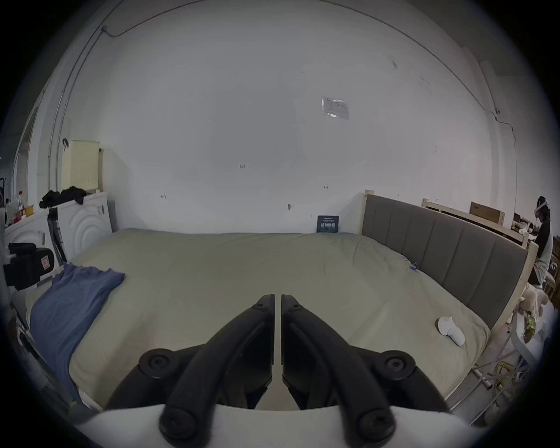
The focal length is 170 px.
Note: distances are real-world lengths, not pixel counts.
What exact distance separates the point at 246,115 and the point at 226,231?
85.7 cm

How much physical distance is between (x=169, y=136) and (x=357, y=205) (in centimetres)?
156.0

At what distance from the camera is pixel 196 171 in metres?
1.053

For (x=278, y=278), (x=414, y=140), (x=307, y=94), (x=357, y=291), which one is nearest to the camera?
(x=357, y=291)

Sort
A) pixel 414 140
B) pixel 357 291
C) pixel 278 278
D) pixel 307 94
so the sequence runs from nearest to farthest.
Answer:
pixel 357 291 → pixel 278 278 → pixel 307 94 → pixel 414 140

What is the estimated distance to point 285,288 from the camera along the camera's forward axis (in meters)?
0.566

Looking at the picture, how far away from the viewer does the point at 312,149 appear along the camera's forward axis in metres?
1.095

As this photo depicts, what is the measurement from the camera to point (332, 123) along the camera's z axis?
104.9cm

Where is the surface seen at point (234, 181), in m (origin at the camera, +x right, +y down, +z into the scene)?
(-0.320, -0.299, 1.104)

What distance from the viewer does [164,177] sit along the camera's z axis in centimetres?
102.9

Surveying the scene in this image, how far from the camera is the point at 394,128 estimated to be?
1082 millimetres

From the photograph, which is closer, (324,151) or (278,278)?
(278,278)

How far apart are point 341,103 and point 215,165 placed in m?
1.069

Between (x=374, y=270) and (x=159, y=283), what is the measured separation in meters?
0.896

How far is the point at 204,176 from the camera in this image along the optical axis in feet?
3.504

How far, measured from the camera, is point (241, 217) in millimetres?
1177

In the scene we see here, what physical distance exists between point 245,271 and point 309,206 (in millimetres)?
730

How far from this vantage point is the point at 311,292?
541 mm

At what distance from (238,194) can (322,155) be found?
2.187ft

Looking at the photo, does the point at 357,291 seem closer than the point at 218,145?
Yes

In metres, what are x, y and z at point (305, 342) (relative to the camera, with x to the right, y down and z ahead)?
(0.011, 0.053, 0.062)

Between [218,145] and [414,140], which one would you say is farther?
[414,140]

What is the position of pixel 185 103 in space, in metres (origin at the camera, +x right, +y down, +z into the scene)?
(-0.709, -0.900, 0.889)
